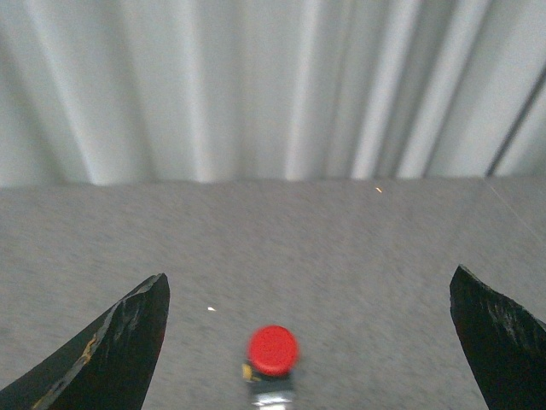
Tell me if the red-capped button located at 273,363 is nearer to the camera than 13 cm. no
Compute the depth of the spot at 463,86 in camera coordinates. 48.8 cm
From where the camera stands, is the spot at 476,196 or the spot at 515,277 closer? the spot at 515,277
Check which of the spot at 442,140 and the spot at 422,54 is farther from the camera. the spot at 442,140
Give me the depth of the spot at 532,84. 48.7 cm
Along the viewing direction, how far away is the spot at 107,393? 6.9 cm
